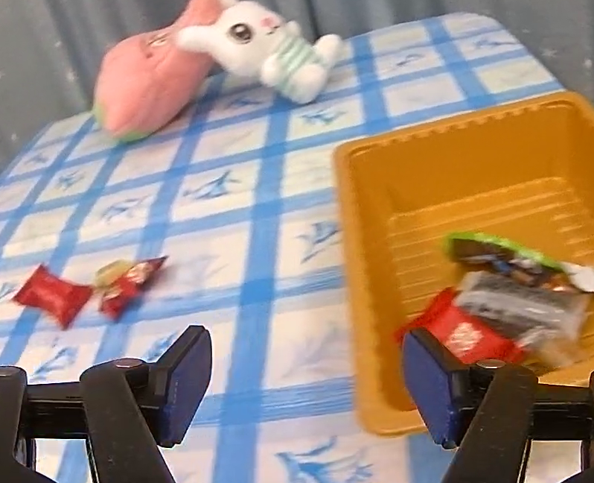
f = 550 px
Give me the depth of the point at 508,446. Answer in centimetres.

Roughly 6.9 centimetres from the viewpoint.

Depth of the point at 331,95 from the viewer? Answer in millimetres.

665 millimetres.

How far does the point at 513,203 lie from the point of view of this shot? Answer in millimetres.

It's 417 millimetres away.

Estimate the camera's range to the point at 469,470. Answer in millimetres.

Estimated at 65 millimetres.

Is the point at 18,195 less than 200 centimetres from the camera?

yes

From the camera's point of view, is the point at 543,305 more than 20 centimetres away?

yes

